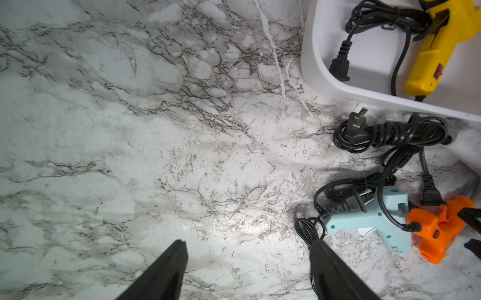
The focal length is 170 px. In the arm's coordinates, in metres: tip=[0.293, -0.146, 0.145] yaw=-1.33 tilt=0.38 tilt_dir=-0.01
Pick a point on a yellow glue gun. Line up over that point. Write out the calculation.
Yellow glue gun: pixel (445, 36)
Where the gripper would land: (235, 180)
Gap right in the picture ≈ 0.240 m
Gap up in the picture ≈ 0.165 m
Picture right, in the arm's axes = (cos(yaw), sin(yaw)) = (cos(-1.33), sin(-1.33)) = (0.238, -0.971)
Picture up, in the arm's axes = (-sin(yaw), cos(yaw)) = (0.971, 0.238)
Move = gap right · picture right + gap up · picture up = 0.240 · (0.238, -0.971) + 0.165 · (0.971, 0.238) = (0.217, -0.194) m
New position = tip + move = (0.293, -0.146) + (0.217, -0.194) = (0.510, -0.340) m
Length of the move = √(0.217² + (-0.194)²) = 0.291 m
Lined up before moving (within 0.02 m)? 0.291 ≥ 0.02, so no
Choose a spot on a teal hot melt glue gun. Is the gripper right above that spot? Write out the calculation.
Teal hot melt glue gun: pixel (396, 239)
Where the gripper would land: (235, 180)
Gap right in the picture ≈ 0.217 m
Gap up in the picture ≈ -0.074 m
Picture right, in the arm's axes = (cos(yaw), sin(yaw)) = (cos(-1.33), sin(-1.33)) = (0.238, -0.971)
Picture up, in the arm's axes = (-sin(yaw), cos(yaw)) = (0.971, 0.238)
Move = gap right · picture right + gap up · picture up = 0.217 · (0.238, -0.971) + (-0.074) · (0.971, 0.238) = (-0.020, -0.228) m
New position = tip + move = (0.293, -0.146) + (-0.020, -0.228) = (0.273, -0.374) m
Length of the move = √((-0.020)² + (-0.228)²) = 0.229 m
Lined up (within 0.02 m)? 0.229 ≥ 0.02, so no
